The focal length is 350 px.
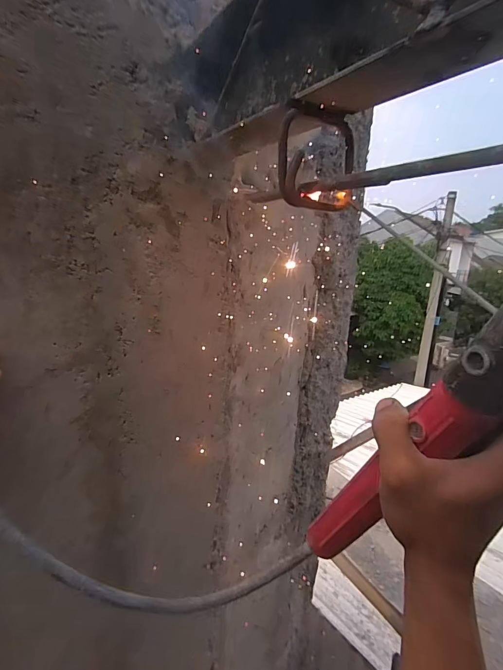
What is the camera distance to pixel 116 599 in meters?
0.283

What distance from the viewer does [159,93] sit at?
1.389ft

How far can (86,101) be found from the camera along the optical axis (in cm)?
38.8

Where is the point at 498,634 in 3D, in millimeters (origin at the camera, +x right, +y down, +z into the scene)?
(740, 896, 1055)

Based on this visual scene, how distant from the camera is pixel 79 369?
1.446 feet

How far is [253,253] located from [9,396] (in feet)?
1.271

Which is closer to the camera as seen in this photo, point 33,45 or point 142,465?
point 33,45

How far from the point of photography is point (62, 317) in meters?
0.416

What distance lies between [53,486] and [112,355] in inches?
6.93

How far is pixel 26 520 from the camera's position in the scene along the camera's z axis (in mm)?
420

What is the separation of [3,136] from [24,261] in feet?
0.402

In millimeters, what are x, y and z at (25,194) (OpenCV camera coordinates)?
(-237, -147, 370)

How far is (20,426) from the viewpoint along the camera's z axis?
1.336ft

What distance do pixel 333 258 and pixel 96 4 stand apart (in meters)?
0.617

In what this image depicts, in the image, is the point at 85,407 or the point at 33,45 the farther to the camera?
the point at 85,407

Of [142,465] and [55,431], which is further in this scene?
[142,465]

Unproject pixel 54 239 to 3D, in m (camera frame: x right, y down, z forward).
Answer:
(-0.220, -0.107, 0.395)

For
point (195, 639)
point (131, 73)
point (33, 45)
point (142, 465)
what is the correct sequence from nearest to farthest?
point (33, 45) → point (131, 73) → point (142, 465) → point (195, 639)

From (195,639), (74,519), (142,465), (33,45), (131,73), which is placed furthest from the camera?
(195,639)

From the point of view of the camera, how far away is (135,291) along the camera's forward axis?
460 millimetres

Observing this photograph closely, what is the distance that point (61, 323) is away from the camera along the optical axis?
41.7 centimetres

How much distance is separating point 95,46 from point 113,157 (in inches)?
4.30

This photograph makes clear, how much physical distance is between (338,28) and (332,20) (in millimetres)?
10
